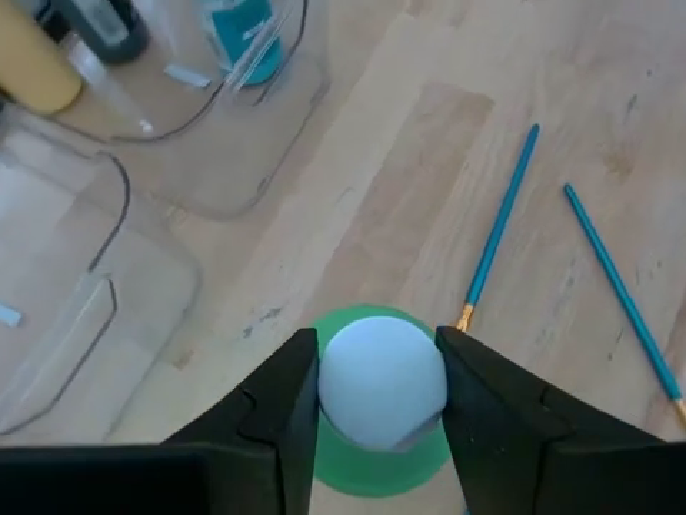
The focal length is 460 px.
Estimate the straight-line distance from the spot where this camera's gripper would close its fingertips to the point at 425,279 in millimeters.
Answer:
176

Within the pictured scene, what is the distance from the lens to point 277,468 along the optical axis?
0.060 metres

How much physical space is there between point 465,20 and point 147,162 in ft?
0.839

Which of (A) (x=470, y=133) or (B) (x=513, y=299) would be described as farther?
(A) (x=470, y=133)

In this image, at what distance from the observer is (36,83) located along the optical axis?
0.327 metres

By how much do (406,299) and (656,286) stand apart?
0.140m

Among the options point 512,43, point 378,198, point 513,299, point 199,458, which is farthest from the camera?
point 512,43

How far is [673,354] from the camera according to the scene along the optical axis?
25.1 cm

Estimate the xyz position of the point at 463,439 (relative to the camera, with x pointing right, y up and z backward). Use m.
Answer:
(0.023, -0.034, -0.087)

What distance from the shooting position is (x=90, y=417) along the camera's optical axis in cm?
27.3

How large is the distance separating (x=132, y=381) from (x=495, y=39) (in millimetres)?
338

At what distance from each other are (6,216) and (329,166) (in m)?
0.240

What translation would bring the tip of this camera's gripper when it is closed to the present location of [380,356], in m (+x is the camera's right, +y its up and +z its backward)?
(0.001, 0.000, 0.014)

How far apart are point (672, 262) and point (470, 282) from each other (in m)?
0.113

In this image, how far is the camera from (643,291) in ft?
0.865

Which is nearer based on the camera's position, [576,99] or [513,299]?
[513,299]

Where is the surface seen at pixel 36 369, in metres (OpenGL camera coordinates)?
(-0.125, -0.046, -0.183)

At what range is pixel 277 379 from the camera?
77 millimetres

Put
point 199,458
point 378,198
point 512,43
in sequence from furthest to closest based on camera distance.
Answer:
1. point 512,43
2. point 378,198
3. point 199,458

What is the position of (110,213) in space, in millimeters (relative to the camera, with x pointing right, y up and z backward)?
(-164, 31, -321)

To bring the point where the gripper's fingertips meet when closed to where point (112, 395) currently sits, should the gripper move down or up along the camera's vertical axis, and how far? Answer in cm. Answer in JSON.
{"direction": "down", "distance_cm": 6.4}

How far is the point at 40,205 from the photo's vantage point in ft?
1.084

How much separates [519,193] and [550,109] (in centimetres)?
6.7

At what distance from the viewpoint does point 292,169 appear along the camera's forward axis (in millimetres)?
317

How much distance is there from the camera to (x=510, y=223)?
28.7 centimetres

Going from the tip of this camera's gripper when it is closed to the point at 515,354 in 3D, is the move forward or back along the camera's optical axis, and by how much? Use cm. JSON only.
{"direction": "forward", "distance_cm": 15.0}
